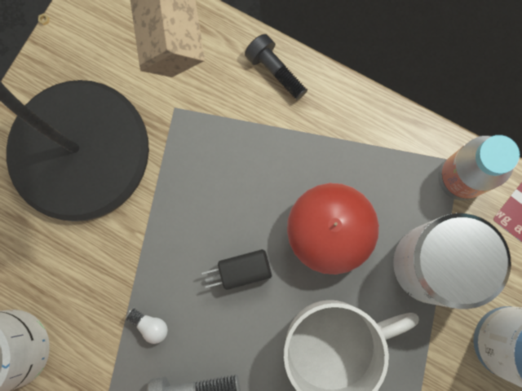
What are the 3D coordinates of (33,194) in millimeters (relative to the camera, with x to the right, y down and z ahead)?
(-219, -1, 592)

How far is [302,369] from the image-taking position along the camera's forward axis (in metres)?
0.568

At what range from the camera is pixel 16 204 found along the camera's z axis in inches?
24.03

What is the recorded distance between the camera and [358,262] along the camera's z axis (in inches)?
20.80

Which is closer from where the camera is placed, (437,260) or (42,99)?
(437,260)

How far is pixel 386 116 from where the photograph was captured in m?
0.601

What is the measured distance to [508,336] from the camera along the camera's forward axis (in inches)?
18.95

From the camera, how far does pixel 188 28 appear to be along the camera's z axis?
30.3cm

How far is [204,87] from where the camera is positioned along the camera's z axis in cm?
61.5

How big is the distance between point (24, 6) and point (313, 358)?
4.699 ft

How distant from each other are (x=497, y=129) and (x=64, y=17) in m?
0.991

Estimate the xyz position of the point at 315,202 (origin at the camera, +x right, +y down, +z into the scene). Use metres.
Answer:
(0.046, 0.006, 0.523)

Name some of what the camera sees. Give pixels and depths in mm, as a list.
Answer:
- mug (340, 347): 569 mm
- charger (241, 270): 558 mm

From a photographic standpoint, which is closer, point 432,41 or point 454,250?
point 454,250

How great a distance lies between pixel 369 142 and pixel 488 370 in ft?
0.781

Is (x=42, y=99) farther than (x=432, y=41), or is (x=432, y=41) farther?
(x=432, y=41)

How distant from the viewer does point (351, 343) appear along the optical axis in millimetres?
568

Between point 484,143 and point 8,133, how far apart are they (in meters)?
0.454
